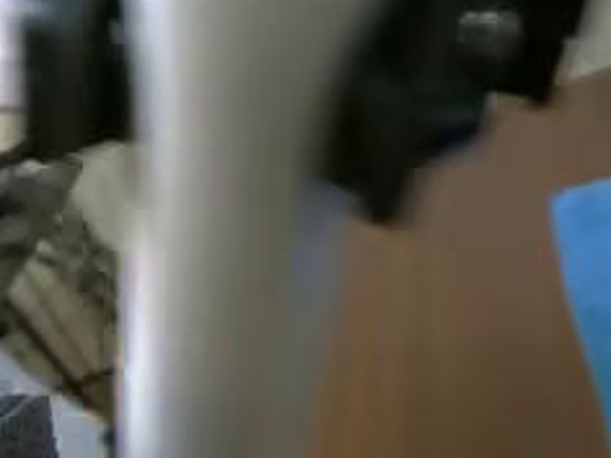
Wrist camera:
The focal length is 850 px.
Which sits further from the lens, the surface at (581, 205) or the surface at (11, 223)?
the surface at (11, 223)

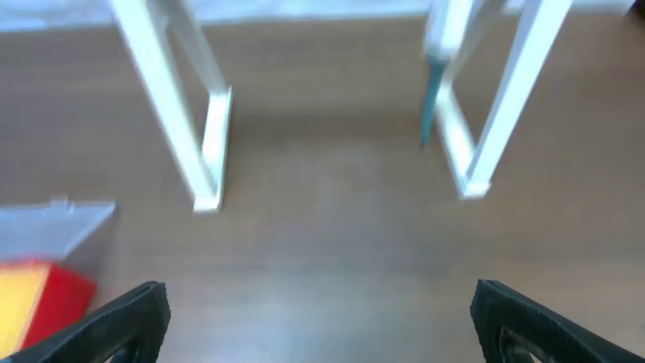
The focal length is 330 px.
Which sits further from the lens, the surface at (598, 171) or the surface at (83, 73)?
the surface at (83, 73)

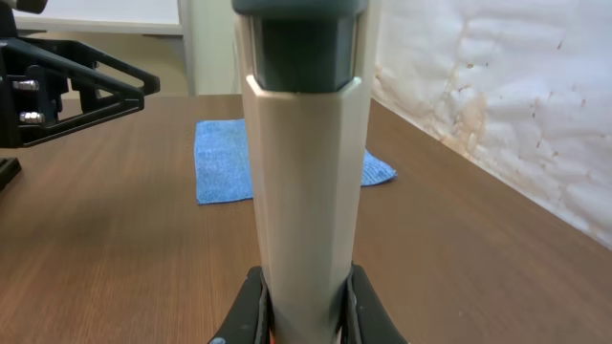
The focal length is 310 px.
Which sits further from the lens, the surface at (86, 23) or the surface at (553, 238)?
the surface at (86, 23)

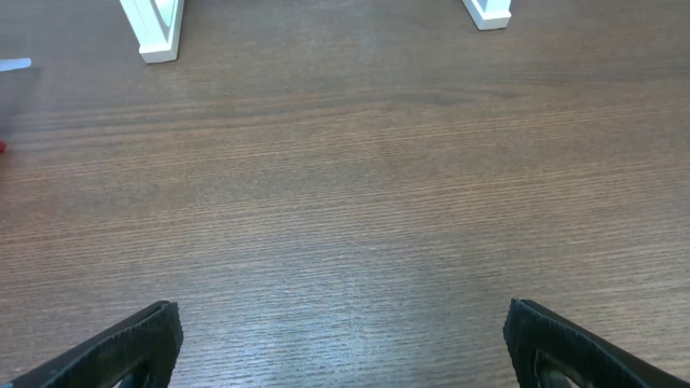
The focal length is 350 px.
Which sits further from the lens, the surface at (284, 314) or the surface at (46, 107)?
the surface at (46, 107)

